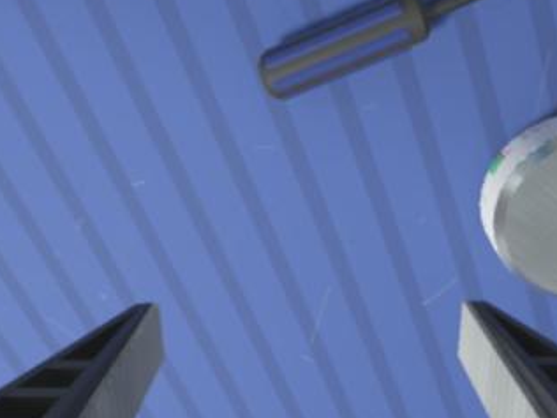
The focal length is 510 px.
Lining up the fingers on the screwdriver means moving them 25mm right and 64mm up.
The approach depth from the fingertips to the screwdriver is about 137mm.
